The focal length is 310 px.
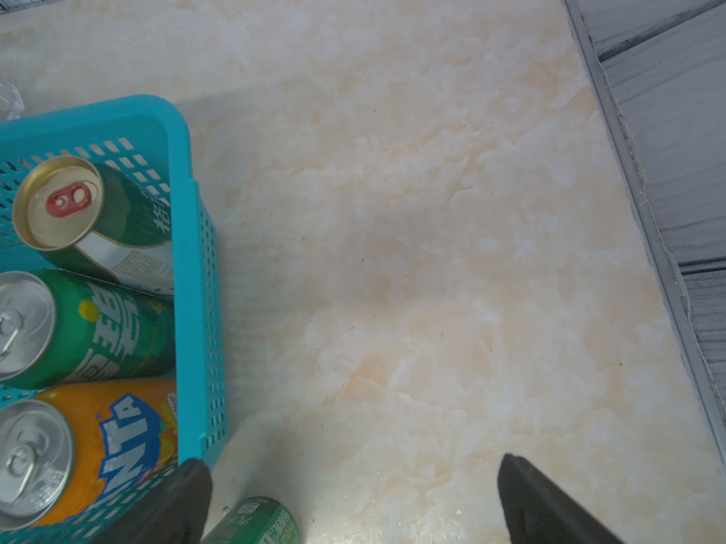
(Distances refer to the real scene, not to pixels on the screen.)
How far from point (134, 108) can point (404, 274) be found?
220 millimetres

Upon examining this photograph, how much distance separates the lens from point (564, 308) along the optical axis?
0.843 ft

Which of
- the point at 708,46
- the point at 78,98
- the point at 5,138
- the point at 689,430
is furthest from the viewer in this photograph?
the point at 78,98

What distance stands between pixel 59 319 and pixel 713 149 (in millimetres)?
491

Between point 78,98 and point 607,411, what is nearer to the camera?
point 607,411

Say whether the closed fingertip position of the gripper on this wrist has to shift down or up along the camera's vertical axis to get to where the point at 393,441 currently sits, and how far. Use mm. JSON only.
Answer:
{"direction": "down", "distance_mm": 71}

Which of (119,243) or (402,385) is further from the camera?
(402,385)

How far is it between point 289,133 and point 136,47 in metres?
0.21

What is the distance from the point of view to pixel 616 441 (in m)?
0.23

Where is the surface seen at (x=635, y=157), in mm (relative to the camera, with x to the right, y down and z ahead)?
(259, -101, 303)

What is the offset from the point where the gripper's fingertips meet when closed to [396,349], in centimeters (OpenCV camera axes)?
(3.0, 0.6, 16.2)

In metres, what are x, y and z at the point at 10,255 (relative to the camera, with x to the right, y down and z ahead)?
(-0.334, -0.014, 0.282)

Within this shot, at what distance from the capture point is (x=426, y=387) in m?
0.25

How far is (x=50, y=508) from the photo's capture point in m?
0.13

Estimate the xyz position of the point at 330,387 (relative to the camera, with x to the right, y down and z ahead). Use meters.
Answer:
(-0.027, 0.090, 0.249)

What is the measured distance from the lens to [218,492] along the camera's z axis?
235 mm

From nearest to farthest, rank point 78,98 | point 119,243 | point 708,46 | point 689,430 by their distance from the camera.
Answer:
point 119,243
point 689,430
point 708,46
point 78,98

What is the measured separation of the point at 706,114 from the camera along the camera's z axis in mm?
278

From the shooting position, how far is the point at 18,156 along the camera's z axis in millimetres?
207

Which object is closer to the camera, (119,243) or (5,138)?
(119,243)

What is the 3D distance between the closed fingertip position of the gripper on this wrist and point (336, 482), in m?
0.17

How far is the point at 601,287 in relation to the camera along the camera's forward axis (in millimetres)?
260

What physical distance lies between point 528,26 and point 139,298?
42.3cm

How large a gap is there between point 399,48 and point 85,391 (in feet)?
1.22

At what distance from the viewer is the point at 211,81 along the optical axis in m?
0.33

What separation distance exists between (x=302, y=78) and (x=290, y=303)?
0.715ft

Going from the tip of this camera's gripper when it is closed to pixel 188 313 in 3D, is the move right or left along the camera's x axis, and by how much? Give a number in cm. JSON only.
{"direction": "left", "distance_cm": 9.3}
